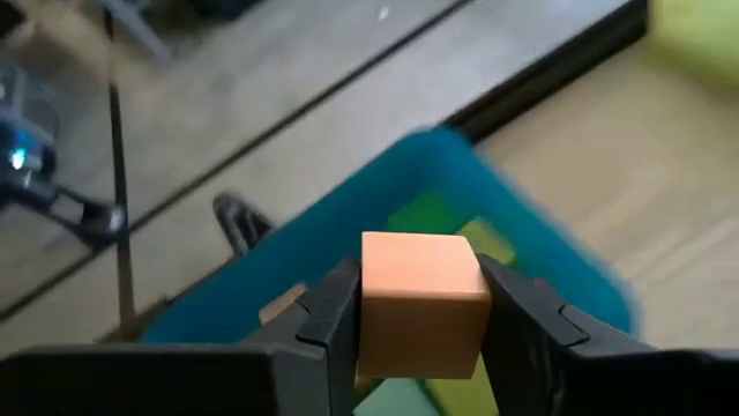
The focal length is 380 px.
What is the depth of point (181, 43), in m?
2.439
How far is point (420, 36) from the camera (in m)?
1.626
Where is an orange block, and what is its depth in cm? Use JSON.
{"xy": [424, 288], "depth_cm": 8.6}
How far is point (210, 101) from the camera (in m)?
1.972
